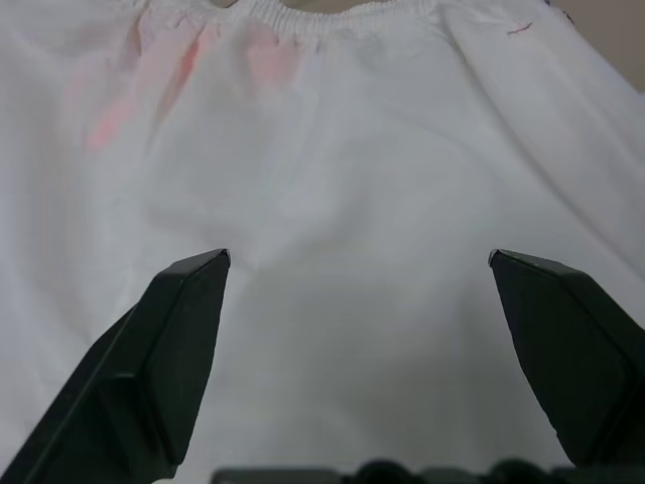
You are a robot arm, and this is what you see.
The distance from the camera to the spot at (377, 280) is 147mm.
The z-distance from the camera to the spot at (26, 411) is 154mm.
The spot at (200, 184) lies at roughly 185mm from the camera.
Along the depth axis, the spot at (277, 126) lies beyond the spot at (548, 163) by 37mm.
